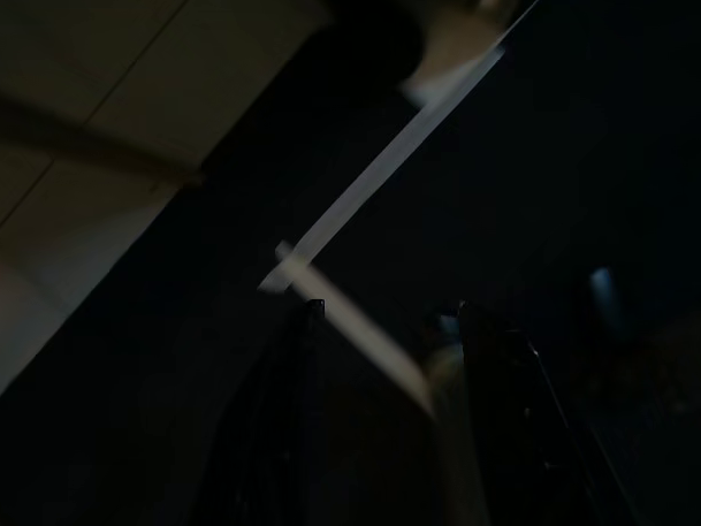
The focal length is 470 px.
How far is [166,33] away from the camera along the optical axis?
0.67 meters

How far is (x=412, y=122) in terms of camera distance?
62.2 centimetres

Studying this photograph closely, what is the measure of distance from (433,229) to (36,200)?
584 millimetres

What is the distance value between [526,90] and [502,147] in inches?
3.20

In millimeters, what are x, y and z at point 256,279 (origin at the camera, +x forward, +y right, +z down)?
(643, -129, 22)

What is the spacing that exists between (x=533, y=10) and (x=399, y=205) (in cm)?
30.7

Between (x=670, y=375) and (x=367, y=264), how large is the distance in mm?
405

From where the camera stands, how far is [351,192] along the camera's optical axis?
0.63 meters

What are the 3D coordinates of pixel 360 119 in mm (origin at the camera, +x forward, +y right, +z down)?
(627, 14, -192)

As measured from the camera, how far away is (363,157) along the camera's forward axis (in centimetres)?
62.7

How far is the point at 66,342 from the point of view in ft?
2.27

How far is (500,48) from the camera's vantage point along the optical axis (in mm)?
612

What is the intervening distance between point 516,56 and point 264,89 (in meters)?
0.34

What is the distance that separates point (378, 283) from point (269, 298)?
0.15 meters

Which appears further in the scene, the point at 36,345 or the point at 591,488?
the point at 36,345

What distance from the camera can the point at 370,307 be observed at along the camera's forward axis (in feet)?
2.05

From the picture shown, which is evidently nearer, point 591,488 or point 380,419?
point 591,488

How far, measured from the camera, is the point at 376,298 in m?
0.62

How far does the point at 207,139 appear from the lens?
65.5 centimetres

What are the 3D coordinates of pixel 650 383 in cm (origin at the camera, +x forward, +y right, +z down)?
(58.7, 37.8, 15.2)
